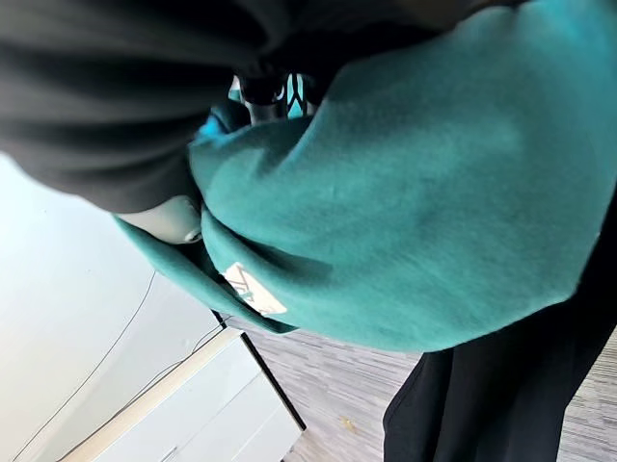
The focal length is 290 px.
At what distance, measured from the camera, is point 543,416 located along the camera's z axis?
138 millimetres

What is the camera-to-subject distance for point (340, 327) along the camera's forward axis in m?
0.08

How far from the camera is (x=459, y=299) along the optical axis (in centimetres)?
6.3

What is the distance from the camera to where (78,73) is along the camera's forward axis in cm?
4.3

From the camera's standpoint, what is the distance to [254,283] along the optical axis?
0.264ft

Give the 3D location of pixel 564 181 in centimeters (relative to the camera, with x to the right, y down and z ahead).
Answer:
(4.8, -1.1, 5.3)

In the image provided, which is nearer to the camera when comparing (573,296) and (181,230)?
(181,230)

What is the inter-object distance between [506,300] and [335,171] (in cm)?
4.5

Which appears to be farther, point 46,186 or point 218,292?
point 218,292

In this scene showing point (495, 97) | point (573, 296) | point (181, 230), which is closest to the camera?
point (495, 97)

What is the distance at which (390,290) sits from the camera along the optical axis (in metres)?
0.07

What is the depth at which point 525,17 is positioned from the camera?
48 millimetres

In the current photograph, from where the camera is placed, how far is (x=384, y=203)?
0.06m

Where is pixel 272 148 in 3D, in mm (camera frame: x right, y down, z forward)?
(-6, -21, 65)

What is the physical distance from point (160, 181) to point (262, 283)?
0.04m

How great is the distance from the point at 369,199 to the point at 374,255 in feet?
0.04

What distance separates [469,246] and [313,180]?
0.03m

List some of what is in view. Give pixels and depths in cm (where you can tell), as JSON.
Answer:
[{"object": "green cloth", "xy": [415, 213], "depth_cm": 6.0}, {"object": "black cloth", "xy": [501, 386]}]
